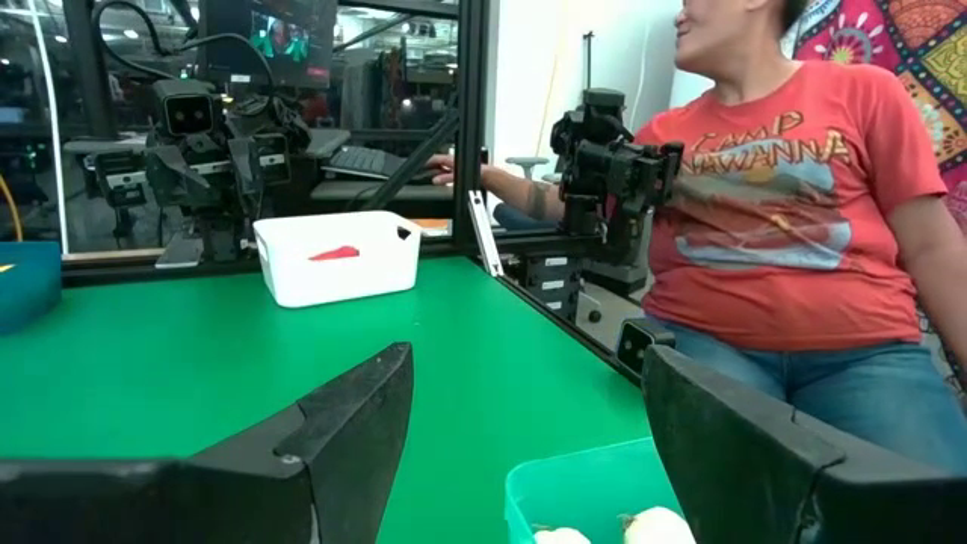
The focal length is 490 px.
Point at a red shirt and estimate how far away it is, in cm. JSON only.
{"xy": [780, 277], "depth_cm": 67.7}
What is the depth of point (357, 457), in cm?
7.0
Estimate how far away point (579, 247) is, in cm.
96.2
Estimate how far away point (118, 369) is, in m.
0.44
